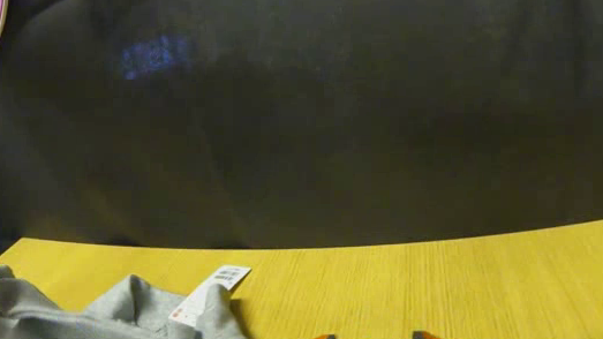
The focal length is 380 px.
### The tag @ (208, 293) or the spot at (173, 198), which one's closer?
the tag @ (208, 293)

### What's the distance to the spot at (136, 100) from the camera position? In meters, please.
0.339 m

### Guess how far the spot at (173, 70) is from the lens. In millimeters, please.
313 mm

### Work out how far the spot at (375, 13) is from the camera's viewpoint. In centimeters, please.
24.7 cm

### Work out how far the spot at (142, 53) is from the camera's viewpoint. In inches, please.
12.3 in

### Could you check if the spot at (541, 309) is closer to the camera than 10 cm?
no

